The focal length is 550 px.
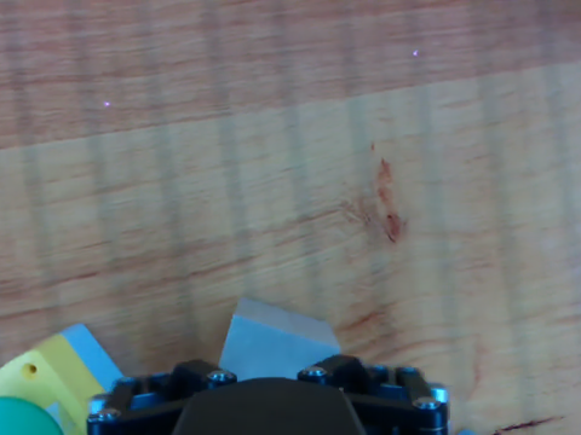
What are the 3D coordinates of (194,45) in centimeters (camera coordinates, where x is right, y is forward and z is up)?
(-5.8, 33.1, 10.4)

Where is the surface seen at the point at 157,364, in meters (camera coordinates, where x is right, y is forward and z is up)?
(-0.082, 0.333, -0.091)

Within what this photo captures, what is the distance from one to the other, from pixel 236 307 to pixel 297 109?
0.412 feet

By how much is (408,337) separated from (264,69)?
0.613 ft

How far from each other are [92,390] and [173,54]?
0.651 ft

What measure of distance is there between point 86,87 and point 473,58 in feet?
0.772

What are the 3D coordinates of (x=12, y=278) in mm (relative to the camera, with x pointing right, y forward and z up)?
(-170, 329, -37)

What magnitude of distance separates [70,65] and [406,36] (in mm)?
203

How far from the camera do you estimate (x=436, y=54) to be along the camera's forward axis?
1.106 feet

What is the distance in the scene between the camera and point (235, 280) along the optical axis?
33.5cm

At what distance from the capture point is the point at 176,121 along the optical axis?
0.332 metres

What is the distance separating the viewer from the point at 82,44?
0.328 meters

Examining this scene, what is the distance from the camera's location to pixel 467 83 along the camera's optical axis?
0.338 metres

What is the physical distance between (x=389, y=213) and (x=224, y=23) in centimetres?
15.3

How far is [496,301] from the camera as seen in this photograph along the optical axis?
341 millimetres

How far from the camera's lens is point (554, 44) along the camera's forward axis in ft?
1.115

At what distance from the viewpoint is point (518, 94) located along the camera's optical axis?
34.0 cm

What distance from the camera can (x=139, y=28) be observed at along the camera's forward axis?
33.0 centimetres
